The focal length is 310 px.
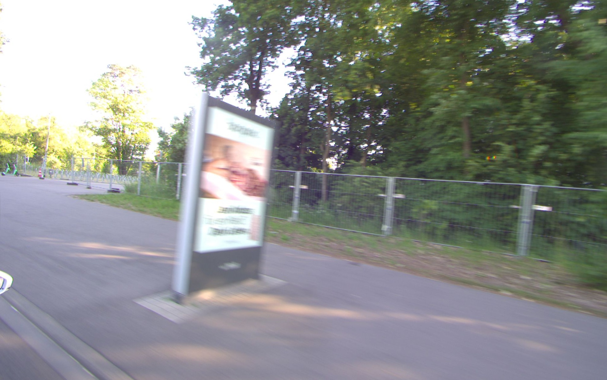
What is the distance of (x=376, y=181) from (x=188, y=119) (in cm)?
1147

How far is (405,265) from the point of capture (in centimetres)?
671

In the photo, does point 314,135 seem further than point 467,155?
Yes

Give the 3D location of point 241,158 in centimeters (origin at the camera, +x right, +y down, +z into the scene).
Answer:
(-86, -52, 423)

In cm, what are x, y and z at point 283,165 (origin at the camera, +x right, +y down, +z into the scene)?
(-108, -160, 1554)

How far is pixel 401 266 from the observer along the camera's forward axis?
6.56 meters

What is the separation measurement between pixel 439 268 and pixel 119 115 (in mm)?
67537

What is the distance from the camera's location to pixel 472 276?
19.9 feet

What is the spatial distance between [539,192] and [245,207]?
8565mm

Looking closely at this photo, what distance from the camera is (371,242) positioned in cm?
867

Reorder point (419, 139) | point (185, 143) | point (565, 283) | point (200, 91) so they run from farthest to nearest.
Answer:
1. point (185, 143)
2. point (419, 139)
3. point (565, 283)
4. point (200, 91)

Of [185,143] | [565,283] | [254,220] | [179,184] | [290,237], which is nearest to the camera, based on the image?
[254,220]

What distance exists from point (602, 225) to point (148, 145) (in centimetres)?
6597

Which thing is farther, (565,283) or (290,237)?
(290,237)

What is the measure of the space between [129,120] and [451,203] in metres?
63.0

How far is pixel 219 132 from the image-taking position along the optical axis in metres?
3.87

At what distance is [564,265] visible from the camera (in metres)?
6.43

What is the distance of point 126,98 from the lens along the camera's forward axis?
56.4 m

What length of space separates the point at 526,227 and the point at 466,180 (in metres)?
2.54

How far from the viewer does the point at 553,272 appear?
21.5 ft

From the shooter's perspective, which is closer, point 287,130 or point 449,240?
point 449,240

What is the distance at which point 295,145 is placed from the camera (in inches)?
736

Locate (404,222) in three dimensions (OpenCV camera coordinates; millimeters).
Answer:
(3428, 796, 10767)
